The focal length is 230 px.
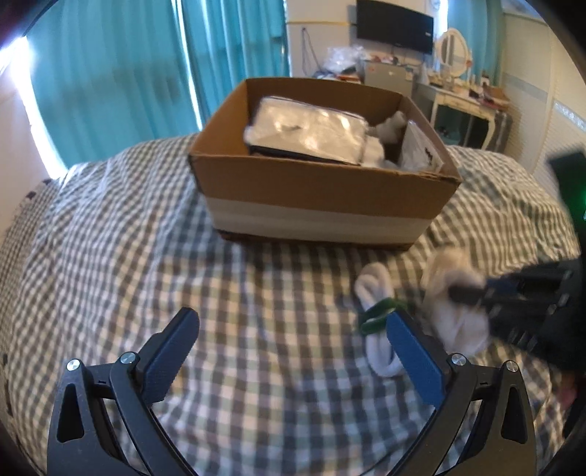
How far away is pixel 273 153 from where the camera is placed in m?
0.142

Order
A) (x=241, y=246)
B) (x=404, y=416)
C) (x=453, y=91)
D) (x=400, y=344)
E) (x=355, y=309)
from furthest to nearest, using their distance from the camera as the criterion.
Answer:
(x=453, y=91) > (x=241, y=246) > (x=355, y=309) > (x=404, y=416) > (x=400, y=344)

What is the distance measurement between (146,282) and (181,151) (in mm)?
277

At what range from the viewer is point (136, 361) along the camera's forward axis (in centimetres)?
6.0

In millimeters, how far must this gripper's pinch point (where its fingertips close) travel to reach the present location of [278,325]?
60

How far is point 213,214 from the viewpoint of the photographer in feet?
0.625

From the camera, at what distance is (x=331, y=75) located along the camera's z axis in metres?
1.268

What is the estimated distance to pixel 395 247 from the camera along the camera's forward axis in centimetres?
21.6

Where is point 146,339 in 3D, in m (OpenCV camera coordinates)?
(-0.131, 0.086, 0.162)

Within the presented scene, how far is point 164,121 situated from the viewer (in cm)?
127.6

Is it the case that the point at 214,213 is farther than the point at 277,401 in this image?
Yes

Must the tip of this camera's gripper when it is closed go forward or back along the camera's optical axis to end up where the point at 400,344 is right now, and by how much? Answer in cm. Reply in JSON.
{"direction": "back", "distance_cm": 4.2}

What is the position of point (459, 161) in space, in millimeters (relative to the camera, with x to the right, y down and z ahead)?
(333, -166, 332)

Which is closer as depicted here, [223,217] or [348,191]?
[348,191]

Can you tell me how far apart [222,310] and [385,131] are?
27.3 centimetres

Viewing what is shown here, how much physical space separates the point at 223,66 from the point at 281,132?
6.818ft

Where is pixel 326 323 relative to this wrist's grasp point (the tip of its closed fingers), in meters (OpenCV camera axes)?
(0.030, 0.031, 0.050)

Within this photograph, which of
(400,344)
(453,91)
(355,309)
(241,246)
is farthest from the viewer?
(453,91)

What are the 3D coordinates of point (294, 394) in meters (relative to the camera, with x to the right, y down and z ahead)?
(0.003, 0.112, 0.144)

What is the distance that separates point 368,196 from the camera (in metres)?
0.155

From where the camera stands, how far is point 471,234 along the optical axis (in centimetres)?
21.7

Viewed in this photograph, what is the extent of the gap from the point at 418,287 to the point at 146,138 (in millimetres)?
1593

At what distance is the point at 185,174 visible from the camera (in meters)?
0.316

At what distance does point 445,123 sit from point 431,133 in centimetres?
211.3

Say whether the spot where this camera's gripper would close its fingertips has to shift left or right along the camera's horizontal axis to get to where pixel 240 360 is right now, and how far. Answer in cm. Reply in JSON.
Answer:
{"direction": "left", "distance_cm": 4.0}

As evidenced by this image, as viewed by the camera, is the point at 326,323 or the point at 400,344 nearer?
the point at 400,344

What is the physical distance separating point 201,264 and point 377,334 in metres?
0.172
